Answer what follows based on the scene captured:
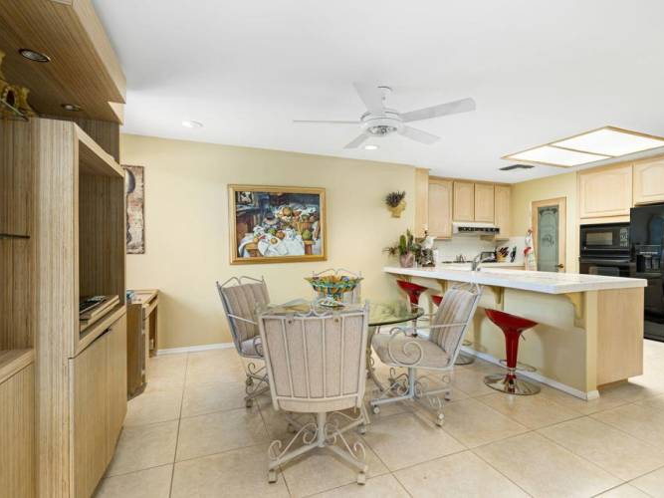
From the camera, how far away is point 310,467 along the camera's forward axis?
6.16 feet

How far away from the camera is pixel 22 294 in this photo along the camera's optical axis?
1331 mm

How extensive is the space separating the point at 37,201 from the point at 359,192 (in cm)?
374

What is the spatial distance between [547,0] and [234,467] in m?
2.88

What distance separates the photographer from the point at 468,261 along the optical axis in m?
6.22

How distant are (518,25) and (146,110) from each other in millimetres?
2928

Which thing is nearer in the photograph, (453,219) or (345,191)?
(345,191)

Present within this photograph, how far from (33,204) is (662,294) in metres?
5.77

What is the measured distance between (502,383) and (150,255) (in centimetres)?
372

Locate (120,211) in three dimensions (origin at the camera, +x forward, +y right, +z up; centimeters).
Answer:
(224, -132, 24)

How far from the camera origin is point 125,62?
2301 millimetres

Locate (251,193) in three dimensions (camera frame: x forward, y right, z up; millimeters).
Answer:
(4153, -944, 658)

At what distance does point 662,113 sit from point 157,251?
504cm

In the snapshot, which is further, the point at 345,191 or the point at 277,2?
the point at 345,191

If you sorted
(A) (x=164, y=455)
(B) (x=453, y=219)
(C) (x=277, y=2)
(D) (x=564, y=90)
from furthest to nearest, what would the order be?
(B) (x=453, y=219) → (D) (x=564, y=90) → (A) (x=164, y=455) → (C) (x=277, y=2)

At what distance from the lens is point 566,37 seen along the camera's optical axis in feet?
6.22

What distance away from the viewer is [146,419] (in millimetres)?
2466

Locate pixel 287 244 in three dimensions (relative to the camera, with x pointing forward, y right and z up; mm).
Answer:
(4308, -542, 58)

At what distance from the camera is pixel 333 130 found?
3552 millimetres

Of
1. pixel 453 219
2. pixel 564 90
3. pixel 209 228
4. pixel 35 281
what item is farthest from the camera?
pixel 453 219

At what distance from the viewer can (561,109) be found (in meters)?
2.84

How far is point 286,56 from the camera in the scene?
2.19 m

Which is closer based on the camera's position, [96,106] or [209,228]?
[96,106]
